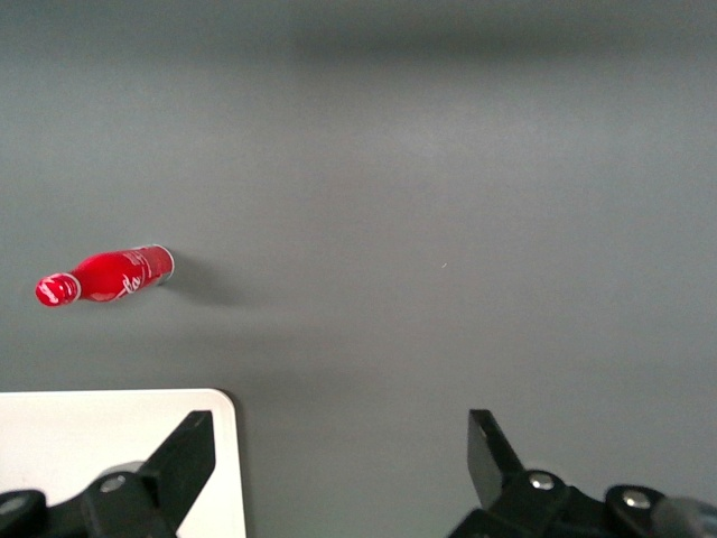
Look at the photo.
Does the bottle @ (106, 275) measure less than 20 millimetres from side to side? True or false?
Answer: false
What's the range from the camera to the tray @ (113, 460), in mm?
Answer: Its depth is about 594 millimetres.
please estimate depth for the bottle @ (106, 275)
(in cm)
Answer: 43.0 centimetres from the camera.
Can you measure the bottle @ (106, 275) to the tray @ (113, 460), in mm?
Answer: Estimated: 320 millimetres.
